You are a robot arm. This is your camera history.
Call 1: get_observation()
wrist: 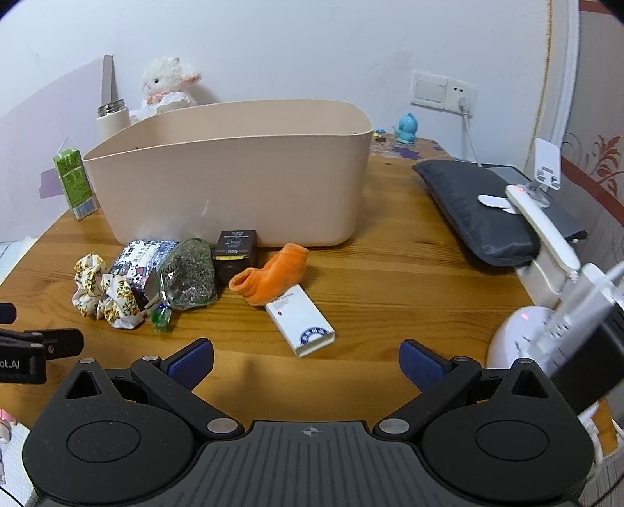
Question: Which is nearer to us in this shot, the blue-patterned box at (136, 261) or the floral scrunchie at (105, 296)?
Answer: floral scrunchie

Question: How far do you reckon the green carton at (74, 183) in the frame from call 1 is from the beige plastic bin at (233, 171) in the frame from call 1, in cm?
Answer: 31.8

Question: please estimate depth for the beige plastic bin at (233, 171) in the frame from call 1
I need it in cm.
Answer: 21.7

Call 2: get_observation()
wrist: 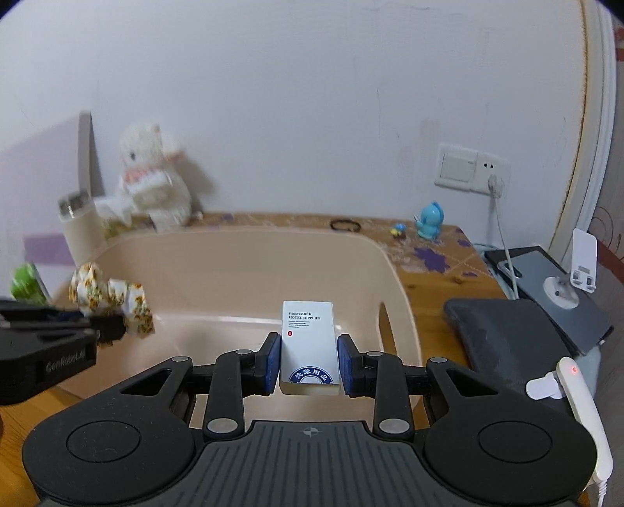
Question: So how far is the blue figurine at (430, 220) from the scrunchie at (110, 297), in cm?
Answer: 51.1

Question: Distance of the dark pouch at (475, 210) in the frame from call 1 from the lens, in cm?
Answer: 28.0

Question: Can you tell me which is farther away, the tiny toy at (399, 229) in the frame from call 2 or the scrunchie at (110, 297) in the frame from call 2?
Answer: tiny toy

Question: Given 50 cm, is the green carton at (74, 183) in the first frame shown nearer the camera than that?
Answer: yes

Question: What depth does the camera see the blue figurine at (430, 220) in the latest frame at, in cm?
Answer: 50.7

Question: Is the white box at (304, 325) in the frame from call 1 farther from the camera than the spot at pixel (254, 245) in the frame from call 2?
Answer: no

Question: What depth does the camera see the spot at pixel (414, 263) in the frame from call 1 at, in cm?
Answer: 27.8

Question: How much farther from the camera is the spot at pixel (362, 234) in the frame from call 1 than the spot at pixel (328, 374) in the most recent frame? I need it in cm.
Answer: 18.5

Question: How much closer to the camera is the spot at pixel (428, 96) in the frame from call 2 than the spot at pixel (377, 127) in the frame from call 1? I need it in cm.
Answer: 20.2

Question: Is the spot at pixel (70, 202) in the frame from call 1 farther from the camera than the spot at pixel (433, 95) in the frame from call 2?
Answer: no

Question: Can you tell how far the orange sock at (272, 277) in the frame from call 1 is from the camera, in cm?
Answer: 21.3

